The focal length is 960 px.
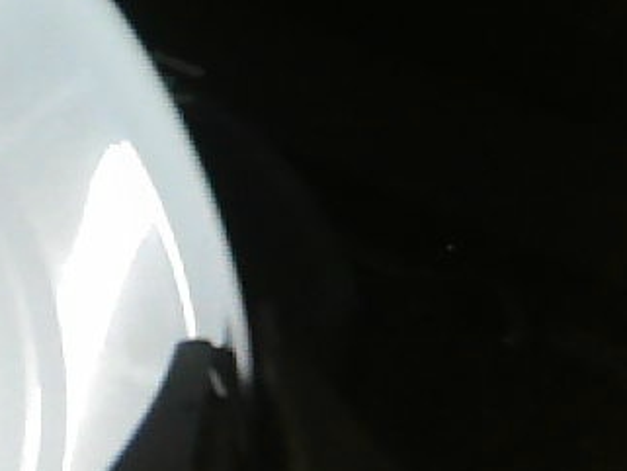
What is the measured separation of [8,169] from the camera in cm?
12.6

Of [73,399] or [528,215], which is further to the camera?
[528,215]

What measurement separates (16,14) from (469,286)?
0.347ft

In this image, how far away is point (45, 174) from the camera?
126mm

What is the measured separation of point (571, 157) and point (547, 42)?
0.077ft

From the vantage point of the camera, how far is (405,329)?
0.19m

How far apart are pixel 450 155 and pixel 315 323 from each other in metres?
0.04

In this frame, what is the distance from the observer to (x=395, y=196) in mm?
195

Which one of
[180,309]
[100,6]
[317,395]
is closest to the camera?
[317,395]

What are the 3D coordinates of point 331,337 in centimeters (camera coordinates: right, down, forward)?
(0.3, 2.0, 19.4)

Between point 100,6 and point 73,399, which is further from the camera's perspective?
point 100,6

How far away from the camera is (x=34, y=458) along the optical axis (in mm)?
132

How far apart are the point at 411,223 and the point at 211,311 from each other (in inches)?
3.31

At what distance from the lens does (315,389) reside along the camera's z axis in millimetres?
99

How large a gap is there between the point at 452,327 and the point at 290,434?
10.6cm

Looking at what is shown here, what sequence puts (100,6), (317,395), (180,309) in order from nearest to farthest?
(317,395), (180,309), (100,6)

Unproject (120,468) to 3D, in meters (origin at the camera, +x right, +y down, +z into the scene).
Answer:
(-0.017, 0.020, 0.085)

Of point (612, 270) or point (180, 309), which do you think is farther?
point (612, 270)

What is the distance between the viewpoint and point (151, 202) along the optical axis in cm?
12.2

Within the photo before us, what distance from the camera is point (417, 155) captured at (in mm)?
195

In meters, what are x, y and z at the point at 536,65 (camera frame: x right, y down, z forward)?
(0.044, -0.034, 0.194)

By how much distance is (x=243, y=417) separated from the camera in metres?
0.10

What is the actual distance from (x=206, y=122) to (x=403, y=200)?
43 mm
